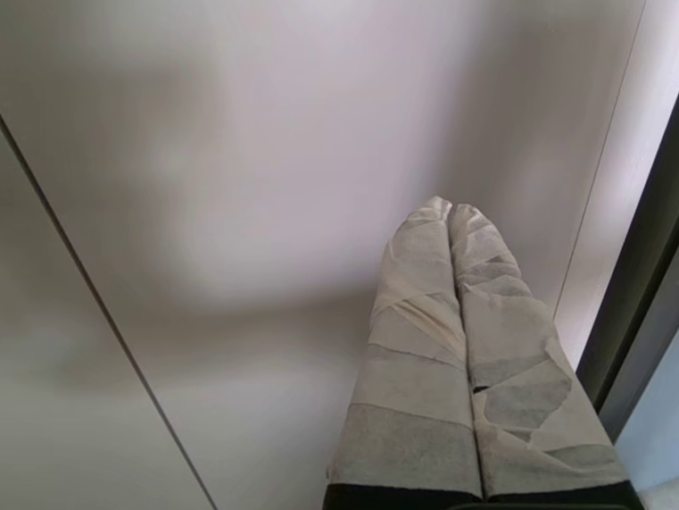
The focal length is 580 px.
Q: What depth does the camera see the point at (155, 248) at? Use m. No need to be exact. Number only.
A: 0.43
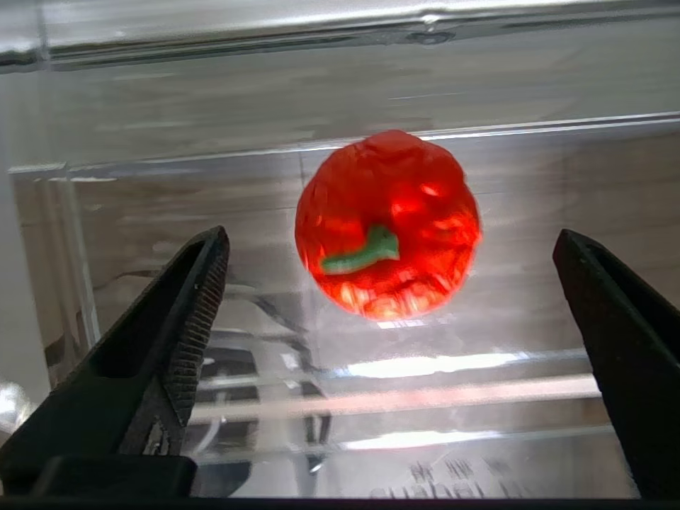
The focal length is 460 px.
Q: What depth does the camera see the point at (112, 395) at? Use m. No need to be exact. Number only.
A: 0.07
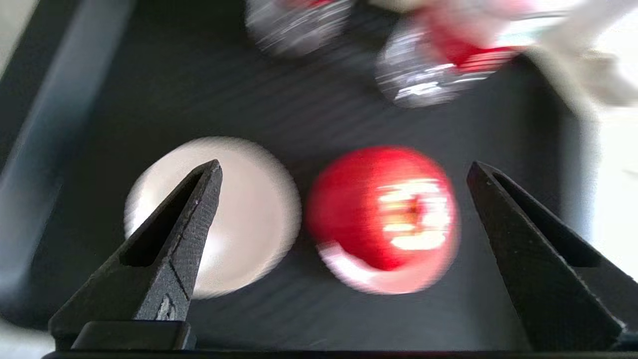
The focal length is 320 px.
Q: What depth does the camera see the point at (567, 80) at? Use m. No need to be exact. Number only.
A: 0.32
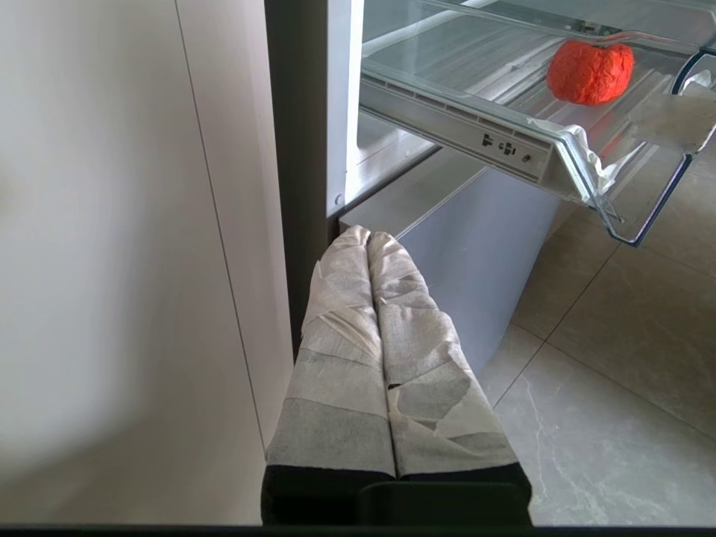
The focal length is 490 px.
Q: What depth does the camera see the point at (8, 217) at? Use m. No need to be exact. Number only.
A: 0.23
